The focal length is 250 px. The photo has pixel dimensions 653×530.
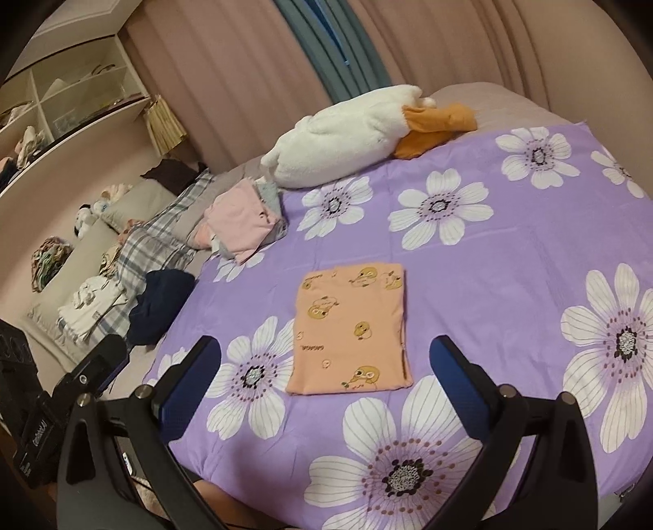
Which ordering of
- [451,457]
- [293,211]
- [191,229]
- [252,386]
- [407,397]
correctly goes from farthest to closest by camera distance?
[191,229], [293,211], [252,386], [407,397], [451,457]

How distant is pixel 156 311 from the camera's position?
2.126ft

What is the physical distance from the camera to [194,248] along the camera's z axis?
1026mm

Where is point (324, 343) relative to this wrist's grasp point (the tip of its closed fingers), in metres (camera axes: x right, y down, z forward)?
(-0.005, 0.075, 0.221)

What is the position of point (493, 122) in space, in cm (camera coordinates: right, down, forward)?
(49.5, -42.7, 52.7)

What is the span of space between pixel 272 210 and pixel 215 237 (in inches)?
10.52

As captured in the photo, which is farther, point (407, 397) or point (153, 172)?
point (153, 172)

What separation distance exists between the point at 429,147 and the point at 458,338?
50.3 centimetres

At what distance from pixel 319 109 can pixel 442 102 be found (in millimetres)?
681

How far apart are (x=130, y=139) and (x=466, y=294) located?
205.0 centimetres

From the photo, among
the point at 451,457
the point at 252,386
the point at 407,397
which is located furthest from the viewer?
the point at 252,386

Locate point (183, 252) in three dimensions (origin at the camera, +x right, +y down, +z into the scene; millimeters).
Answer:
(-654, -66, 1009)

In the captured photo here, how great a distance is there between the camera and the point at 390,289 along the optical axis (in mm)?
367

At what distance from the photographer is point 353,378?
302 millimetres

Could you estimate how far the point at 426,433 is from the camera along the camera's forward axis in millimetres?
217

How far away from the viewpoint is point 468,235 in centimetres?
39.2

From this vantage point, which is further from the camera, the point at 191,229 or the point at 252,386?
the point at 191,229

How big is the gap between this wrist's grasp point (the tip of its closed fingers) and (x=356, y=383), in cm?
20.3

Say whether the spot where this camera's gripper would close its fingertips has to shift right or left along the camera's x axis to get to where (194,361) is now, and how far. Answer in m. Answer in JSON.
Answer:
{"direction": "left", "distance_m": 0.056}

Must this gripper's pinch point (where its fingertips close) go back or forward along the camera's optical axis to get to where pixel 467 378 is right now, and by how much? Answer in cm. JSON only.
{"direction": "back", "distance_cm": 5.6}

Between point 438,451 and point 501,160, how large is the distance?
604 mm

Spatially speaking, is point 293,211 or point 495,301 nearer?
point 495,301

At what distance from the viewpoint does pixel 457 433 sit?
0.198 m

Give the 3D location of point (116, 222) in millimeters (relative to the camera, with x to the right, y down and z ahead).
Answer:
(-1157, -241, 996)

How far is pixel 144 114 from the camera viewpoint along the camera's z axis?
46.82 inches

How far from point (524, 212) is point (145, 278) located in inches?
46.72

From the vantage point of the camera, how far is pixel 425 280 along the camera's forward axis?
37.7 centimetres
